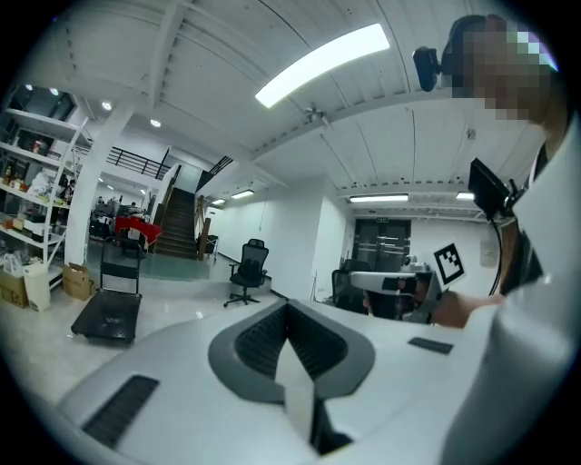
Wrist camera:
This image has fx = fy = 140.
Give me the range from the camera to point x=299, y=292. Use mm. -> 2652 mm.
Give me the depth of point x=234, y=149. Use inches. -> 87.0 in.
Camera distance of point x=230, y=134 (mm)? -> 1996 mm.
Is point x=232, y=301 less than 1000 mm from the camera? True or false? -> False.
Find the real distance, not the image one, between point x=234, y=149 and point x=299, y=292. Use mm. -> 3055 mm.
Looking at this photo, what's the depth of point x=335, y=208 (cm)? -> 323.9 cm.
